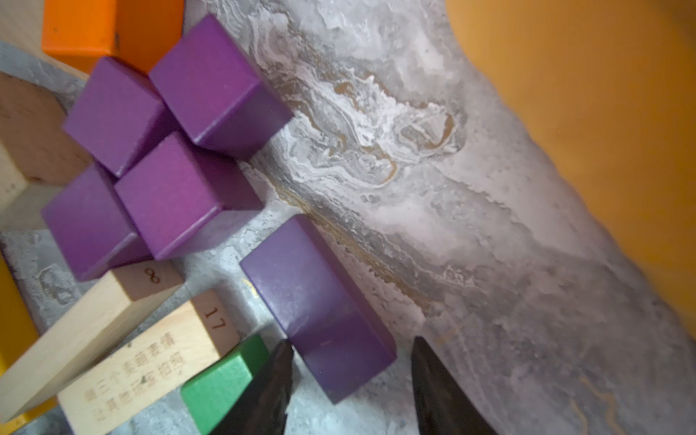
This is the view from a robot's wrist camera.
With respect to the purple cube at pixel (x=228, y=107), what is the relative position of the green block at pixel (x=211, y=393) along the camera's left/right, up/down and forward/back axes? Report lengths in centimetres. Left 1.4 cm, then down 9.6 cm, then forward 1.5 cm.
In the picture, would the purple bar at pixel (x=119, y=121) be moved right or left to get to the purple cube at pixel (x=228, y=107)? Right.
State which way the orange block at pixel (x=131, y=30) must move sideways for it to be horizontally centred in the photo. Right.
Is the purple bar under 5 cm wide? Yes.
